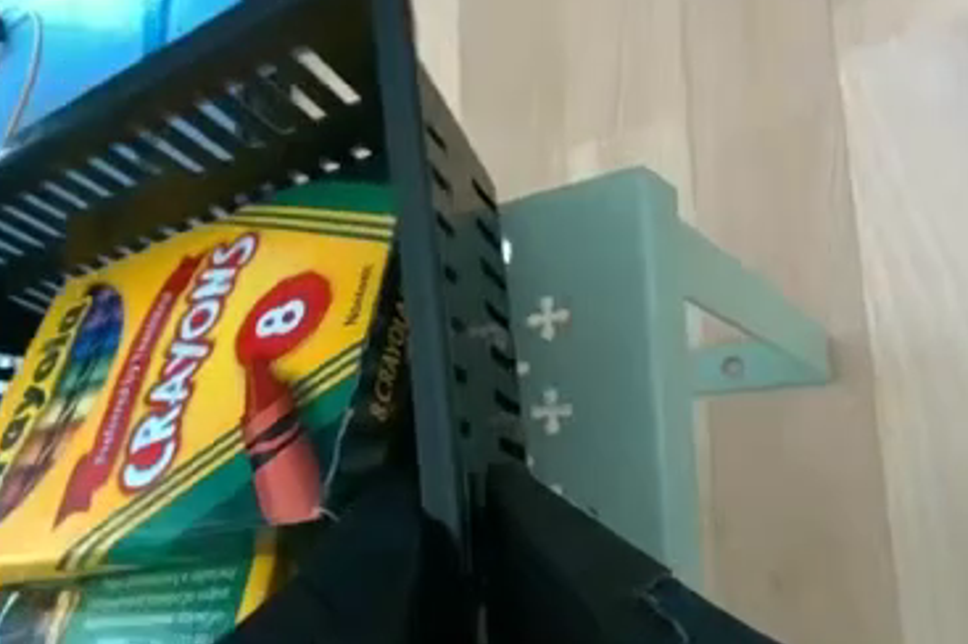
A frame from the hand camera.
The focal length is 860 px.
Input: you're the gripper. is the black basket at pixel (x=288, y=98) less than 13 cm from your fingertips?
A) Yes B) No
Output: A
